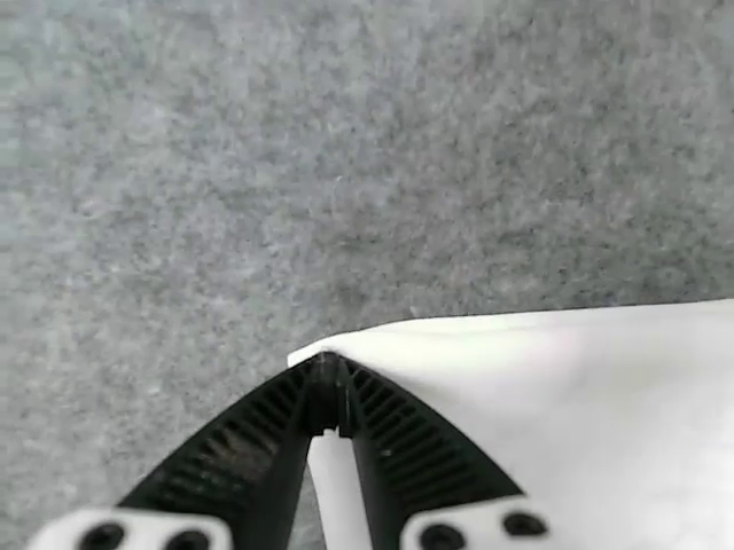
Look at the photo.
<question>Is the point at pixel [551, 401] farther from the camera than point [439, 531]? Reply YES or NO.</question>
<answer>YES</answer>
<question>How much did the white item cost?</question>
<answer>Can't tell from the photo.</answer>
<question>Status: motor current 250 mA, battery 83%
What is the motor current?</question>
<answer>250 mA</answer>
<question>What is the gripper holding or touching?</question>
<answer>It appears to be pinching the corner of a white, cloth-like item.</answer>
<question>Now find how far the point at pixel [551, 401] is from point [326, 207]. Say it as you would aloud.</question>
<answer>seventy millimetres</answer>
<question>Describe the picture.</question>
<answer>A gripper with black ribbed fingers is at the corner of a white, cloth-like item lying on a speckled grey surface.</answer>
